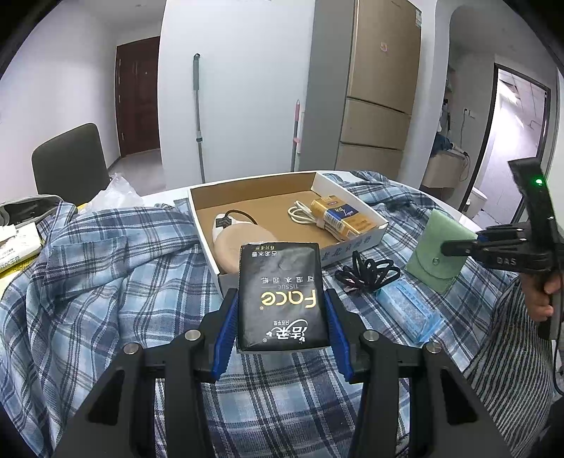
1. Relative to the cardboard box near (267, 197), tell me if the plaid shirt near (112, 279) is right or left in the image.
left
2. Which way, left or right, should the plaid shirt near (112, 279) be dragged across the image to reach the black tissue pack?
right
3. relative to the pouch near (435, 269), is the cardboard box near (267, 197) left or right in the picture?
left
